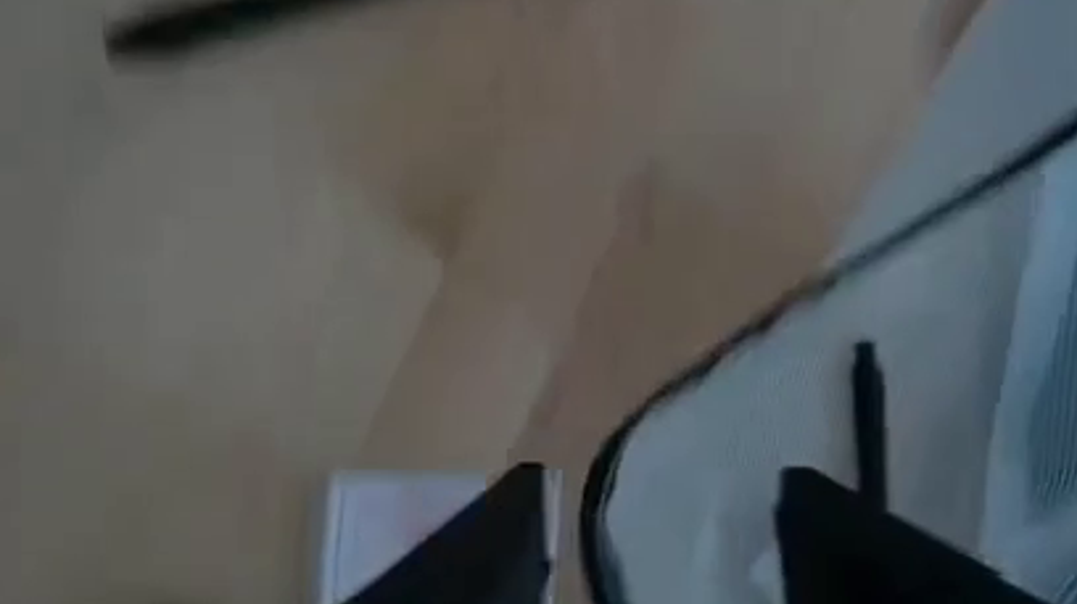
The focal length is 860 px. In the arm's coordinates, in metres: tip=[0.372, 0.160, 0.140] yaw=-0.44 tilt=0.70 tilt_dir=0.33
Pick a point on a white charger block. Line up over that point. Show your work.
White charger block: pixel (386, 507)
Where the gripper would land: (343, 472)
Offset right in the image ≈ 0.010 m
Offset up in the image ≈ -0.010 m
Image right, in the arm's axes = (cos(yaw), sin(yaw)) = (cos(-0.44), sin(-0.44)) = (0.905, -0.426)
Image up, in the arm's axes = (-sin(yaw), cos(yaw)) = (0.426, 0.905)
Move = offset right × image right + offset up × image up = 0.010 × (0.905, -0.426) + (-0.010) × (0.426, 0.905) = (0.005, -0.013) m
New position = tip + move = (0.372, 0.160) + (0.005, -0.013) = (0.377, 0.147) m
Distance to move = √(0.005² + (-0.013)²) = 0.014 m
Lined up to begin with (within 0.02 m)? 0.014 < 0.02, so yes
